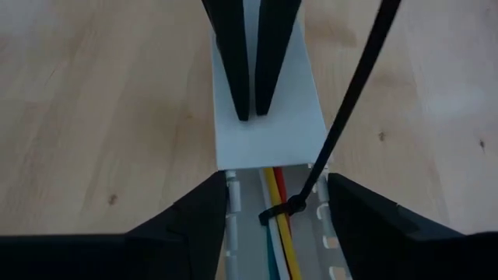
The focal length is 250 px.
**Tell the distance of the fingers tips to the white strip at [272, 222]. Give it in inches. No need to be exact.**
1 inch

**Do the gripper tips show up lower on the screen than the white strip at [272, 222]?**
no

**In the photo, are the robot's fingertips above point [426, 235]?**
yes

